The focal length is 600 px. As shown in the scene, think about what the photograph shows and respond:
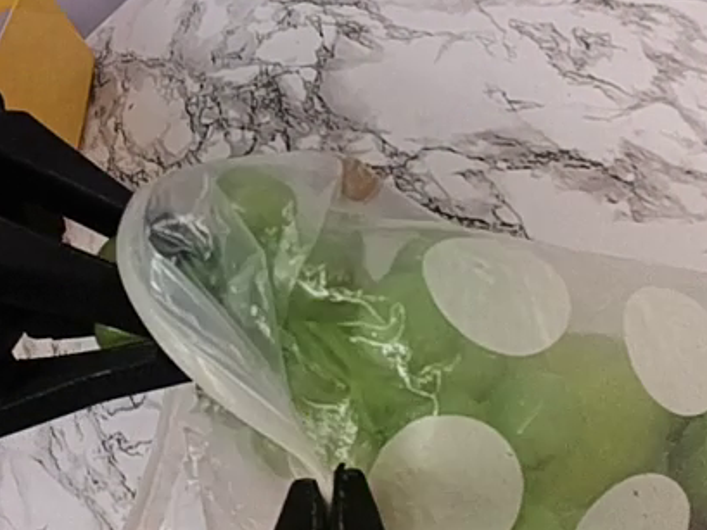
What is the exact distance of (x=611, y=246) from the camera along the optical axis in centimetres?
25.5

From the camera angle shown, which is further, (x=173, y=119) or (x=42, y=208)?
(x=173, y=119)

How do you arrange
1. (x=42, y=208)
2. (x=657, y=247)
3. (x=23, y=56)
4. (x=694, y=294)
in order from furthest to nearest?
1. (x=23, y=56)
2. (x=657, y=247)
3. (x=694, y=294)
4. (x=42, y=208)

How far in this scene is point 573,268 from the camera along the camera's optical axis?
248 mm

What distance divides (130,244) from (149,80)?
1.247ft

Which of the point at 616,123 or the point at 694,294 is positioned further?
the point at 616,123

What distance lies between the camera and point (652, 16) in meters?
0.302

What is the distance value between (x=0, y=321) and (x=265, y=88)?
0.978 ft

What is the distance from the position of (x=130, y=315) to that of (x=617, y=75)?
0.282 m

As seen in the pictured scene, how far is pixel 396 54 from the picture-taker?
0.360m

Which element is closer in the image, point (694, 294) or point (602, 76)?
point (694, 294)

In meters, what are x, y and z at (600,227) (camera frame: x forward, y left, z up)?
(0.261, -0.115, 0.016)

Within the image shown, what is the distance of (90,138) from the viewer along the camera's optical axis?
44.2 cm

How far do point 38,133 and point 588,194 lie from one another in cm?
23.7

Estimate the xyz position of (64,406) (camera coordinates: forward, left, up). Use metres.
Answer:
(0.128, 0.068, -0.035)

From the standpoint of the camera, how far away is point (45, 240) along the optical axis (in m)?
0.112

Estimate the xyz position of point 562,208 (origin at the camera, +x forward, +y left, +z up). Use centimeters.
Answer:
(27.3, -10.0, 2.6)

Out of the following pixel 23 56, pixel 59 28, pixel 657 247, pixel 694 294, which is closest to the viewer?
pixel 694 294

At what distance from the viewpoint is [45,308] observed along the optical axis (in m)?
0.114

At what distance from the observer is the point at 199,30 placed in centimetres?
45.7

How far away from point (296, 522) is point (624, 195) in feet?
0.781

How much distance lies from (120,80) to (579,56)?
0.371m

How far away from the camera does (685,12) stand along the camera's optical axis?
0.965ft
